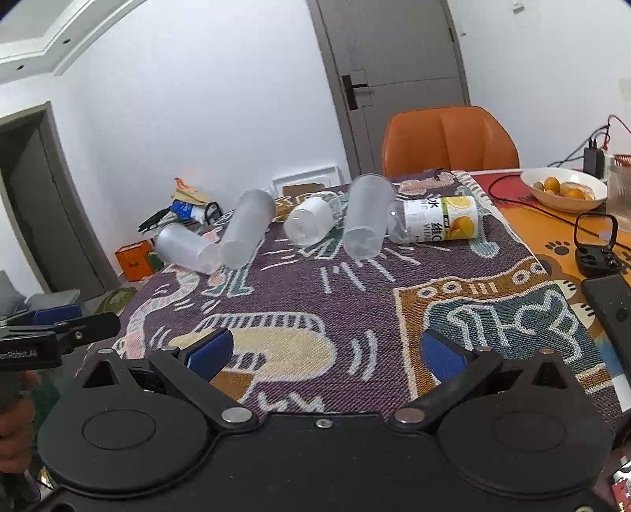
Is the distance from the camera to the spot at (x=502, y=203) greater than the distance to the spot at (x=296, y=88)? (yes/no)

no

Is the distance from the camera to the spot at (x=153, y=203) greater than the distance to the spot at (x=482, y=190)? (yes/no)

yes

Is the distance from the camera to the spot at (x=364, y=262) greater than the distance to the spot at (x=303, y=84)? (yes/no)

no

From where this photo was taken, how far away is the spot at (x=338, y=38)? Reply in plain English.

Relative to the camera, the spot at (x=338, y=38) sits at a depth of 4.6 feet.

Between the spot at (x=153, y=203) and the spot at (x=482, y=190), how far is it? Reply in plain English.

The spot at (x=482, y=190) and the spot at (x=153, y=203) sit about 7.8 feet from each other.

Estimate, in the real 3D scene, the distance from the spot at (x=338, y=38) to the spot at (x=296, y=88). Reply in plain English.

The 3D distance between the spot at (x=338, y=38) and the spot at (x=296, y=88) comes to 1.4 feet.

